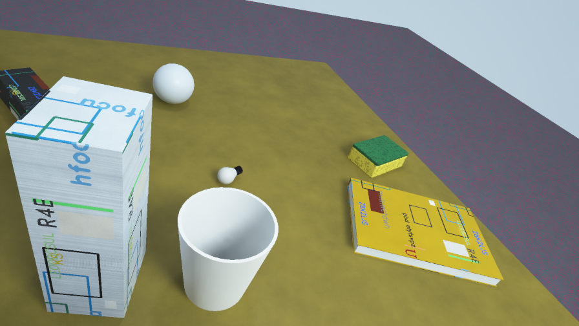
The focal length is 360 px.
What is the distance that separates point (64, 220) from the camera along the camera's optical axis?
25.2 centimetres

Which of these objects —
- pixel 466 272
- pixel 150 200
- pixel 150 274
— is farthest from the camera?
pixel 466 272

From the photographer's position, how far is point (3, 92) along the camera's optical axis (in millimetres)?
500

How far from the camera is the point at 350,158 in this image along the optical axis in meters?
0.633

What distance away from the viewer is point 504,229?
225.0 cm

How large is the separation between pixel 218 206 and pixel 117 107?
0.485ft

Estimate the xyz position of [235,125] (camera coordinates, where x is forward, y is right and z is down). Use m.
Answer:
(0.630, -0.093, -0.065)

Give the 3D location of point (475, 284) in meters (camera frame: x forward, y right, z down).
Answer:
(0.479, 0.244, 0.159)

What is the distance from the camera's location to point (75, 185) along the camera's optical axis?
233 mm

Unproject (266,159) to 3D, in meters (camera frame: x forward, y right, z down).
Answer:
(0.575, -0.036, -0.006)

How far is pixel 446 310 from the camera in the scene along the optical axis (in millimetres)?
432

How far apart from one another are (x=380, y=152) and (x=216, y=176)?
28.4 cm

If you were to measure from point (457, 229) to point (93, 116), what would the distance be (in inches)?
19.47

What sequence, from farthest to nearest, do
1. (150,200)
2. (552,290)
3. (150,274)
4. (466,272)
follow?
(552,290) > (466,272) > (150,200) > (150,274)

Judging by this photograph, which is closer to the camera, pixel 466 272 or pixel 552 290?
pixel 466 272

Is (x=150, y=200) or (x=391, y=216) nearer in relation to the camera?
(x=150, y=200)

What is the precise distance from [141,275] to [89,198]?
0.509ft

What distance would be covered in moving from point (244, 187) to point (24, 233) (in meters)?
0.252

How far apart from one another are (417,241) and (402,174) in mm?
179

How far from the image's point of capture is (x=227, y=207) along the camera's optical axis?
0.369m

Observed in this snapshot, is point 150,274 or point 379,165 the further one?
point 379,165

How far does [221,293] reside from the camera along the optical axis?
331 millimetres

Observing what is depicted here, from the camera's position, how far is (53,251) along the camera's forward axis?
27.0cm
